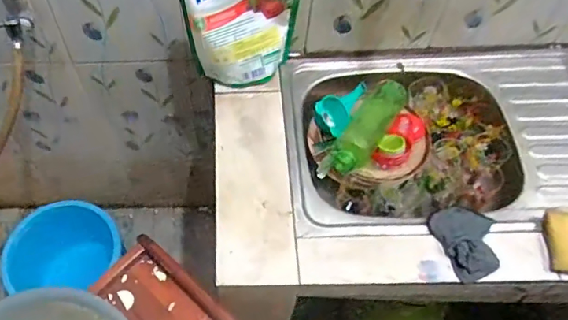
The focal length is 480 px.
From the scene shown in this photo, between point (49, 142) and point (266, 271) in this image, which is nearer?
point (266, 271)

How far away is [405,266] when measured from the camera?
0.796 m

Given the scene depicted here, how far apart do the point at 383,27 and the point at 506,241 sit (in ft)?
1.482

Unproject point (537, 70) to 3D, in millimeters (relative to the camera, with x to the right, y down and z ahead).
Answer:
(490, -172, 1048)

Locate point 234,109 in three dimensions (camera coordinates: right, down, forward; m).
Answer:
(-0.099, -0.096, 0.928)

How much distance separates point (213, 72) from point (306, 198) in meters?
0.297

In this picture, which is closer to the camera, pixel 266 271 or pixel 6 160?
pixel 266 271

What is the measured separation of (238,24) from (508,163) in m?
0.540

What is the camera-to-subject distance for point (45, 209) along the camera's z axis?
1.209m

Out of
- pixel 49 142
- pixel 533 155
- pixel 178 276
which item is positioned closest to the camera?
pixel 178 276

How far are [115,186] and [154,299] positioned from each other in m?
0.737

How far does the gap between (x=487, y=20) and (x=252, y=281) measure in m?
0.672

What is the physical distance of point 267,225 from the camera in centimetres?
80.8

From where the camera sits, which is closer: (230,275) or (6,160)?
(230,275)

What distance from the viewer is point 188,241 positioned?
151.5 cm

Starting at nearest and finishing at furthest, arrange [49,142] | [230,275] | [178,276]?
[230,275] < [178,276] < [49,142]

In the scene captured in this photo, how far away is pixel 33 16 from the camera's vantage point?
0.863 m

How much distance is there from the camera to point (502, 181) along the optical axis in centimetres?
92.0

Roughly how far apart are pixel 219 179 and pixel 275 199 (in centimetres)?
10.4

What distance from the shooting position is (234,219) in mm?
799

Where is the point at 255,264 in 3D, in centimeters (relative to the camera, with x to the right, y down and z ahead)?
(-4.8, 16.9, 76.6)

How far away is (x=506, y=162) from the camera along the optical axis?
92.7 centimetres

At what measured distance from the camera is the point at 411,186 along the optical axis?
967 millimetres
